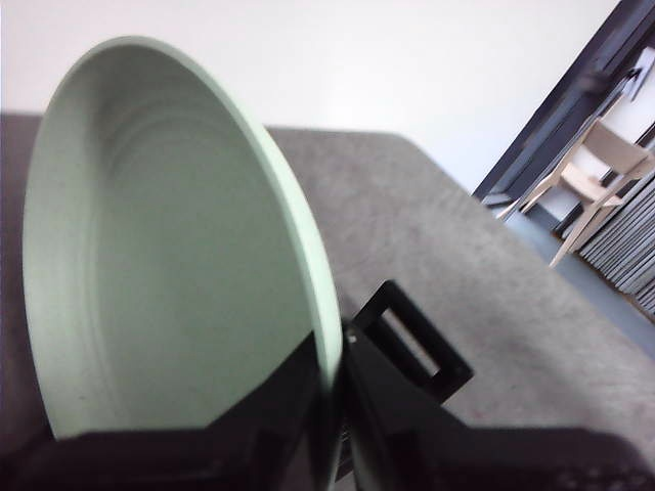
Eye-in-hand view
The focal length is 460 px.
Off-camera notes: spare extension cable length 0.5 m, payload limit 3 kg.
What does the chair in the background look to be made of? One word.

Wood

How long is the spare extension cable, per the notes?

0.5 m

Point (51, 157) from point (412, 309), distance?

12.9 inches.

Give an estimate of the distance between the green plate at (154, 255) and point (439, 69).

34.2 inches.

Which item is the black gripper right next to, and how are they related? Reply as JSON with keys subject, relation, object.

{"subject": "black gripper", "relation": "next to", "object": "pale green plate"}

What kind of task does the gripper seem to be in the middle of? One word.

Grasping

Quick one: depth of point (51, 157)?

8.3 inches.

